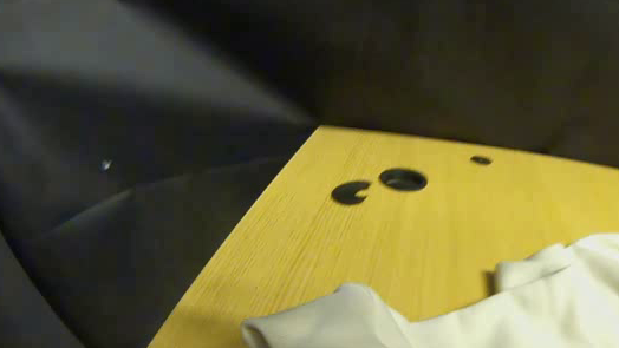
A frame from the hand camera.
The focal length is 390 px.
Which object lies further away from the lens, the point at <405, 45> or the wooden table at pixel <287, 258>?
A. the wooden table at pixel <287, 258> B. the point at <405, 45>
B
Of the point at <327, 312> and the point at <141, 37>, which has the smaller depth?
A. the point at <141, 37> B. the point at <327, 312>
B
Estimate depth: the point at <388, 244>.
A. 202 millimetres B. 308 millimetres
B
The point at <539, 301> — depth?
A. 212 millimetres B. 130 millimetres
A
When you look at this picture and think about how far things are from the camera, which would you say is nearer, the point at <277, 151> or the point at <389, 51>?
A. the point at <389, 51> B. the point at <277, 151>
A
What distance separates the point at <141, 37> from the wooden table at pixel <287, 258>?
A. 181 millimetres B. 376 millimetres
B
